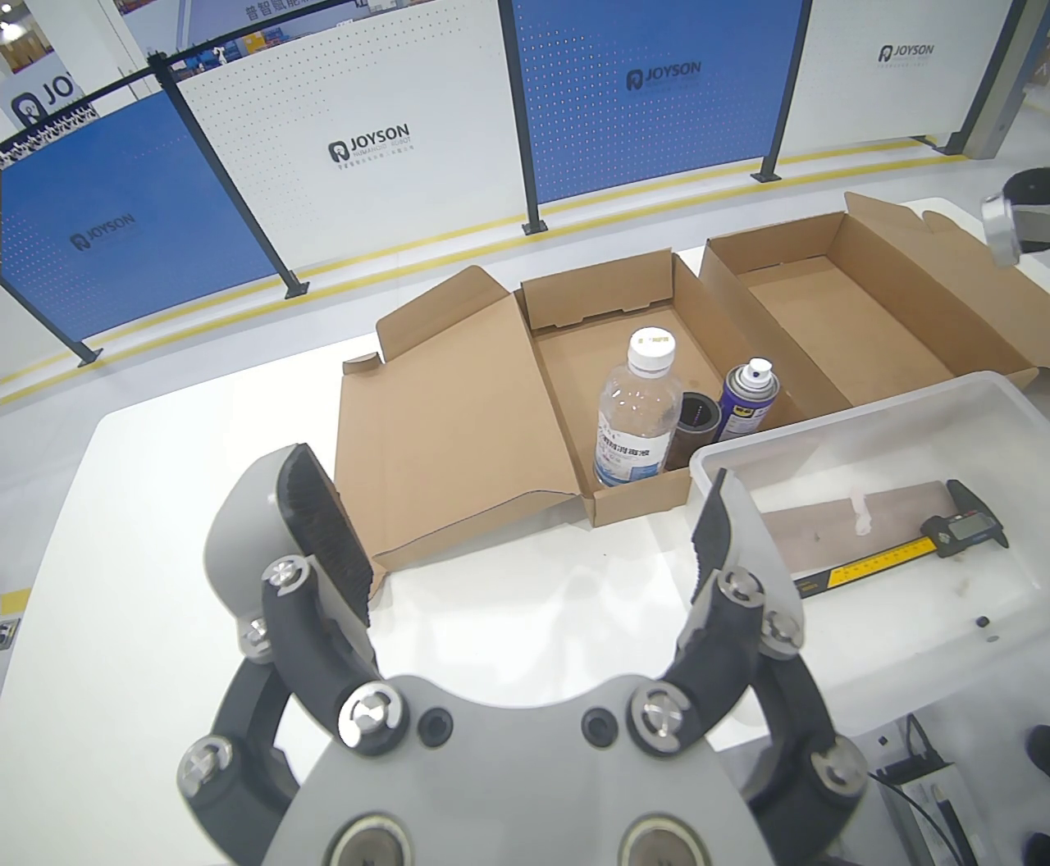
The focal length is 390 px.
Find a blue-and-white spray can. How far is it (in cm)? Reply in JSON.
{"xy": [749, 389], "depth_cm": 33.1}
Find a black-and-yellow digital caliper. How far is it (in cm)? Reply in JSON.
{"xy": [946, 536], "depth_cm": 31.5}
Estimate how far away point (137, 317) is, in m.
2.29
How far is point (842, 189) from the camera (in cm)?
206.8
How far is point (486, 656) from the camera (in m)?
0.34
